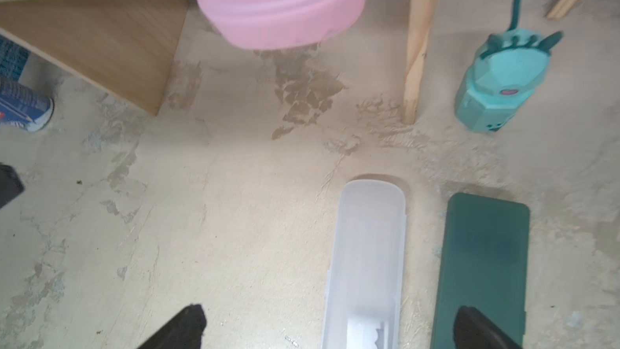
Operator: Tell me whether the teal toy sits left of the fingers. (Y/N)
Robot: N
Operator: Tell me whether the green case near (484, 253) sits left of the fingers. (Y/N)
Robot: N
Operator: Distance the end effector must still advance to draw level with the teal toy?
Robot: 173 millimetres
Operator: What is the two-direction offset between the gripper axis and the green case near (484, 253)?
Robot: Right by 148 millimetres and down by 90 millimetres
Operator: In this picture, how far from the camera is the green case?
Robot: 255 millimetres
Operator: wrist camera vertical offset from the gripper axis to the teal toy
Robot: Up by 57 millimetres
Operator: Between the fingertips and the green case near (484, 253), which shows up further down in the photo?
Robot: The fingertips
